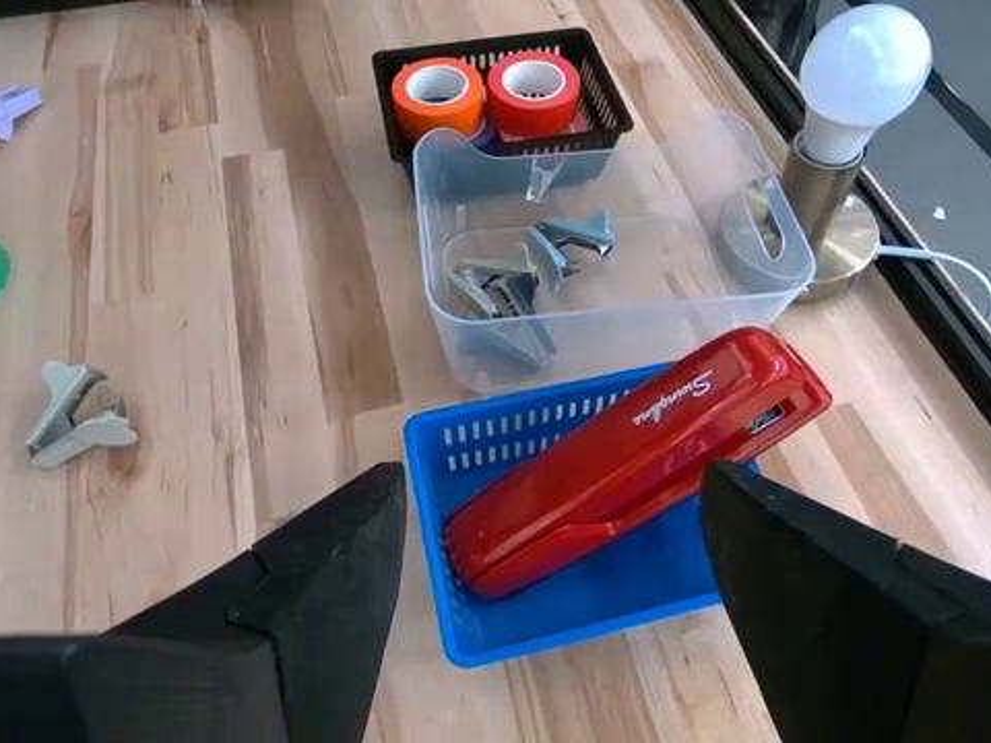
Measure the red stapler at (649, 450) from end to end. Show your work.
Physical size ≈ 16.4 cm
Edge pixels: (456, 571), (798, 357)
Size in pixels = √((798 - 456)² + (571 - 357)²) = 403 px
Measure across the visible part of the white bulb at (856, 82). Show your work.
Physical size ≈ 5.6 cm
Edge pixels: (814, 38), (891, 118)
Size in pixels = √((891 - 814)² + (118 - 38)²) = 111 px
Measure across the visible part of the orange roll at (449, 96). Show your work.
Physical size ≈ 5.9 cm
Edge pixels: (394, 103), (482, 93)
Size in pixels = √((482 - 394)² + (103 - 93)²) = 89 px
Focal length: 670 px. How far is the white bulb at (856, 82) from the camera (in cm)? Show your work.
Depth = focal length · physical size / size in pixels = 670 · 5.6 / 111 = 33.8 cm
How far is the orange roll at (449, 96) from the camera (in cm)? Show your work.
Depth = focal length · physical size / size in pixels = 670 · 5.9 / 89 = 44.4 cm
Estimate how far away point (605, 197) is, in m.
0.469
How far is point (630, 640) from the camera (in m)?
0.321
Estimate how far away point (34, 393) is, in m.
0.381
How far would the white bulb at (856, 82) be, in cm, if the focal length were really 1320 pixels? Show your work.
Depth = focal length · physical size / size in pixels = 1320 · 5.6 / 111 = 66.6 cm
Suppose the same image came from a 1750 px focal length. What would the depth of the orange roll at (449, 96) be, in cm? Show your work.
Depth = focal length · physical size / size in pixels = 1750 · 5.9 / 89 = 116.0 cm
